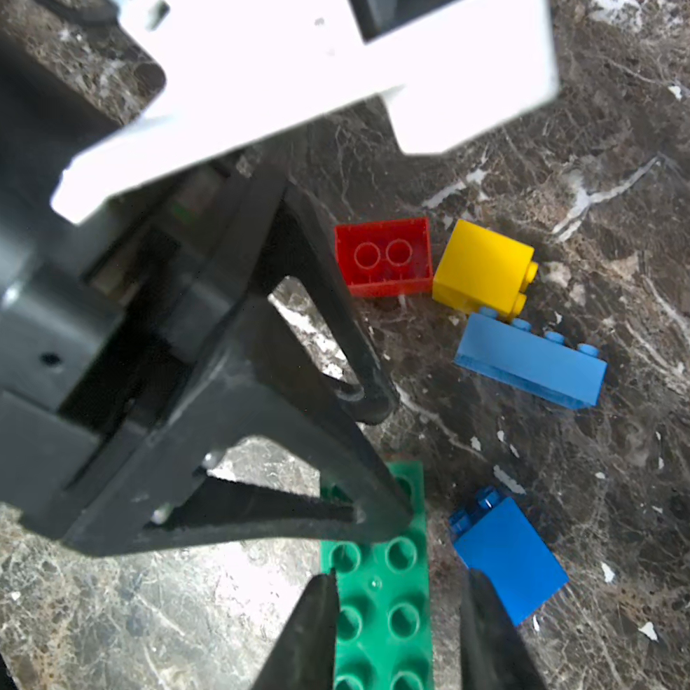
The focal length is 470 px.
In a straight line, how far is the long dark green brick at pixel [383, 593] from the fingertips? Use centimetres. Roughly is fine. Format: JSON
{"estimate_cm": 4}
